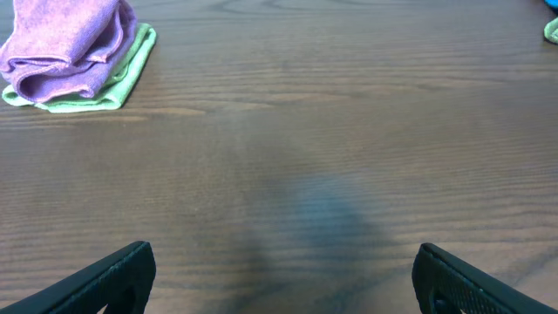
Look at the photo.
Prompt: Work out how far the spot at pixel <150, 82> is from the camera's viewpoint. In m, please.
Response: 0.339 m.

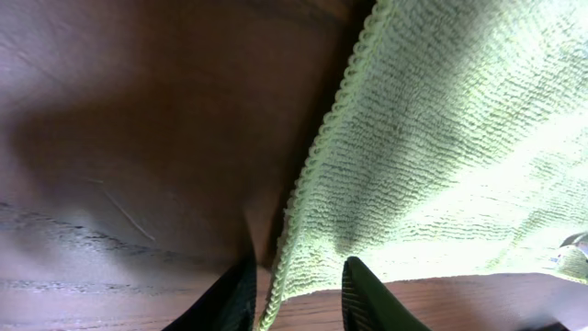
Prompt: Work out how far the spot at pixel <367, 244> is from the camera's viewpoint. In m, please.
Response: 0.110 m.

